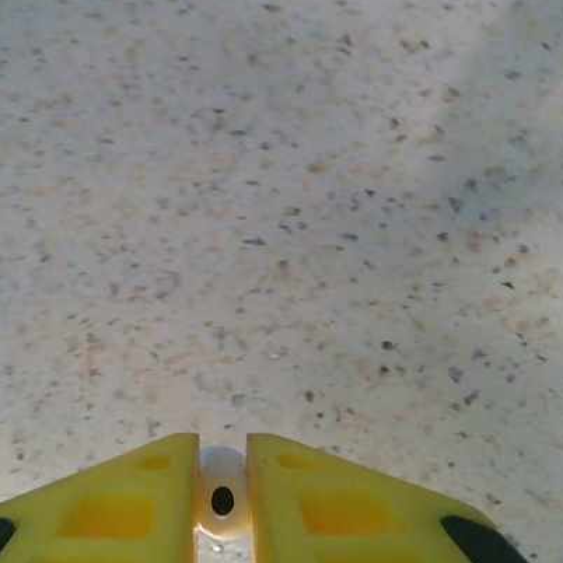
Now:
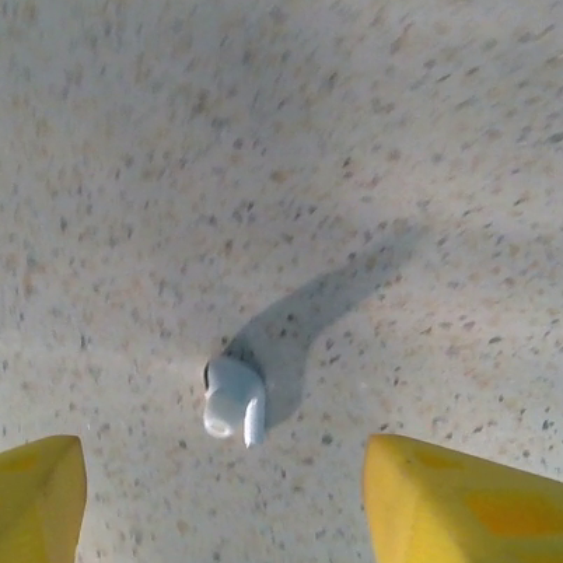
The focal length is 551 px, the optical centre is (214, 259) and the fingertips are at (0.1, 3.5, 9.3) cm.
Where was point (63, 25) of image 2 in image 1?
[91, 100]
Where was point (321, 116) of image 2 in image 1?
[347, 84]
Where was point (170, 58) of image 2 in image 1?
[181, 89]
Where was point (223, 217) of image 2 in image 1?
[269, 234]
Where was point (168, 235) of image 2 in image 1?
[216, 272]
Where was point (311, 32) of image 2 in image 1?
[309, 9]
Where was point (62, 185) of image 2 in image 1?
[107, 247]
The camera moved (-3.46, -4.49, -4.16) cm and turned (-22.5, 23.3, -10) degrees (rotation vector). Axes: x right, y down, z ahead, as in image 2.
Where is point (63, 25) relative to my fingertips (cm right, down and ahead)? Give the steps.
Match in image 1: (91, 100)
Lens distortion: small
Without the rotation = (91, 100) rotated by (22.5, -23.3, 10) degrees = (-192, -319)
Disparity in y = -319 − 25 = -344 px
Pixels from centre = -319 − 259 = -578 px
Depth = (focal length × move down − pixels from centre × move ahead) ÷ disparity = (551 × (-4.49) − (-578) × (-4.16)) ÷ (-344) = (-2473.99 − 2404.48) ÷ (-344) = -4878.47 ÷ (-344) = 14.2 cm
Right of the camera = (x − centre x) × depth ÷ focal length = (63 − 214) × 14.2 ÷ 551 = -3.9 cm
Down from the camera = (y − centre y) × depth ÷ focal length = (25 − 259) × 14.2 ÷ 551 = -6.0 cm
From the fingertips = (right, down, depth) − fingertips = (-3.9, -6.0, 14.2) − (0.1, 3.5, 9.3) = (-4.0, -9.5, 4.9) cm
Between the fingers? no
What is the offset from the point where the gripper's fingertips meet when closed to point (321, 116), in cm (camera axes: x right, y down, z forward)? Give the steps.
Match in image 1: (347, 84)
Lens distortion: small
Without the rotation = (347, 84) rotated by (22.5, -23.3, 10) degrees = (178, -183)
Disparity in y = -183 − 116 = -299 px
Pixels from centre = -183 − 259 = -442 px
Depth = (focal length × move down − pixels from centre × move ahead) ÷ disparity = (551 × (-4.49) − (-442) × (-4.16)) ÷ (-299) = (-2473.99 − 1838.72) ÷ (-299) = -4312.71 ÷ (-299) = 14.4 cm
Right of the camera = (x − centre x) × depth ÷ focal length = (321 − 214) × 14.4 ÷ 551 = 2.8 cm
Down from the camera = (y − centre y) × depth ÷ focal length = (116 − 259) × 14.4 ÷ 551 = -3.7 cm
From the fingertips = (right, down, depth) − fingertips = (2.8, -3.7, 14.4) − (0.1, 3.5, 9.3) = (2.7, -7.2, 5.1) cm
Between the fingers? no
